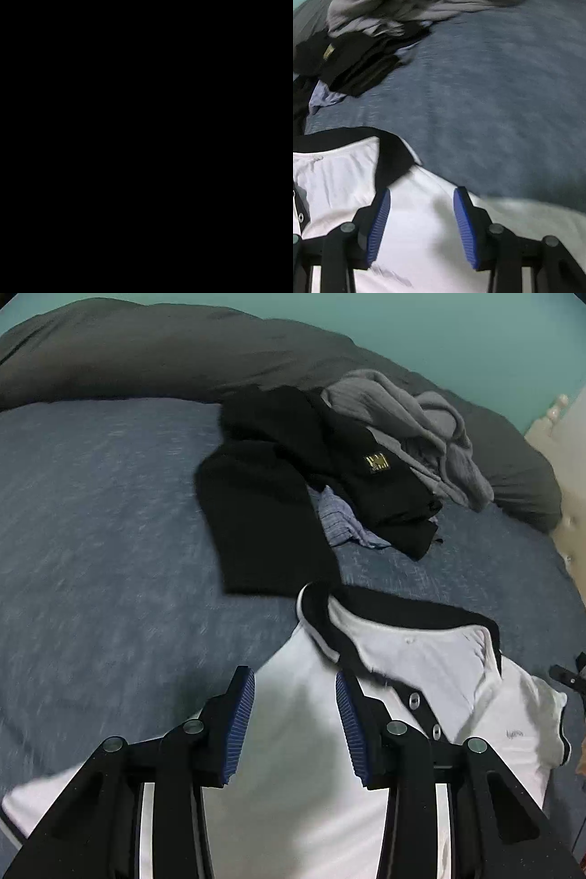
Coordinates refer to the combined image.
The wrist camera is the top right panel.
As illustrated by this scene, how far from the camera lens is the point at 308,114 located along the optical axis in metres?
0.337

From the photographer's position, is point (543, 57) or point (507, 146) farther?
point (543, 57)

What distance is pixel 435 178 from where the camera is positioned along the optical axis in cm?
19.1

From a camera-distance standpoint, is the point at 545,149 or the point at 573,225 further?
the point at 545,149

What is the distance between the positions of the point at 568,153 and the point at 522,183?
6.3cm

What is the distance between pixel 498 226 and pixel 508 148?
129mm

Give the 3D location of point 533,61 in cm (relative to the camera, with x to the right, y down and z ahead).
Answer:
(14.3, -12.4, 24.1)

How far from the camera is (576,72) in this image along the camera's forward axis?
0.211m

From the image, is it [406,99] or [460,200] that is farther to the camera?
[406,99]

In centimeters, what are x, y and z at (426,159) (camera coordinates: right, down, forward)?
(-1.5, 1.4, 21.7)

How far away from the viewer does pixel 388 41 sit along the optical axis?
0.315m

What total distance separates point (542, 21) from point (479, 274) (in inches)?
16.66

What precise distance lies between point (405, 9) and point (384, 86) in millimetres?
228

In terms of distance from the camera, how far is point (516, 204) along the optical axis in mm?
159

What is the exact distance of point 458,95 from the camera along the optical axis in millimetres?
248

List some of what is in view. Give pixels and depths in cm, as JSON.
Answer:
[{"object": "black collar", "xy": [390, 160], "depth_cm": 21.0}]

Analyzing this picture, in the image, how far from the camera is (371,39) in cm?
30.1

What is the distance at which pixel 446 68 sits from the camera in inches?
11.03
